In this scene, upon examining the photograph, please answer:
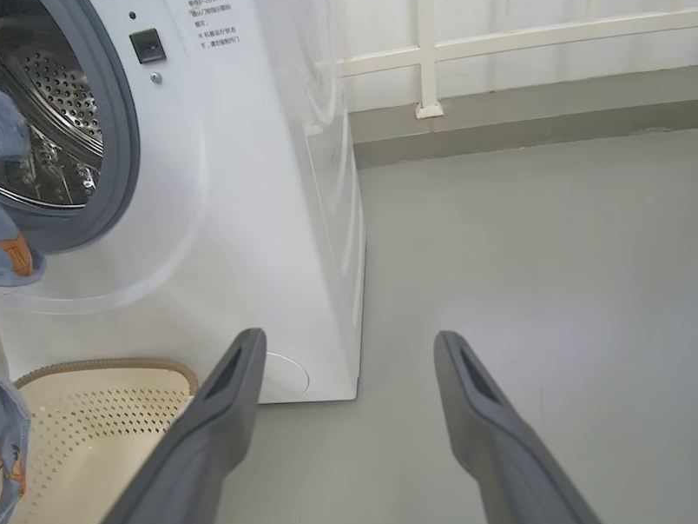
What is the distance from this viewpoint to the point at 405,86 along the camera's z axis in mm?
1106

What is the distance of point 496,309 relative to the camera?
64.4 cm

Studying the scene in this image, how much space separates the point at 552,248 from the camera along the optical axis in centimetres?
73.0

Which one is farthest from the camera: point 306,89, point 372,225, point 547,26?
point 547,26

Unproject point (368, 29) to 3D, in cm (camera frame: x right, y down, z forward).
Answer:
(4.5, -54.9, 102.1)

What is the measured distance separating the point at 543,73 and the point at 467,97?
7.79 inches

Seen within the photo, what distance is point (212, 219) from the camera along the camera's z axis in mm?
374

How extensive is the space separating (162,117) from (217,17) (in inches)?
3.83

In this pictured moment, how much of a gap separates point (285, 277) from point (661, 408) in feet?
1.46

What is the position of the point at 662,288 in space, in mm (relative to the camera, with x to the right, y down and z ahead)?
(450, 39, 618)

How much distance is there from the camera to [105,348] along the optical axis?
500mm

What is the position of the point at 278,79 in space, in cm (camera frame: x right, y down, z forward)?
(-5.1, -13.1, 30.9)

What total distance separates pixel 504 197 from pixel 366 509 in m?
0.66

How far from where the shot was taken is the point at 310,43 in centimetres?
42.3

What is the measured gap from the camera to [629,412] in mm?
481

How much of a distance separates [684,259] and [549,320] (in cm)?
25.2

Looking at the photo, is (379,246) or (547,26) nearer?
(379,246)

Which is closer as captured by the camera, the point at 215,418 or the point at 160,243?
the point at 215,418

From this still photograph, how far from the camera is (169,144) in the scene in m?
0.35

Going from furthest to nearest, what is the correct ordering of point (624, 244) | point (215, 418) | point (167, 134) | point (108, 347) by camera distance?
1. point (624, 244)
2. point (108, 347)
3. point (167, 134)
4. point (215, 418)

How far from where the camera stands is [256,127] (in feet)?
1.05

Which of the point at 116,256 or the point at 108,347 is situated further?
the point at 108,347

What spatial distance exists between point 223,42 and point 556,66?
1.10 metres
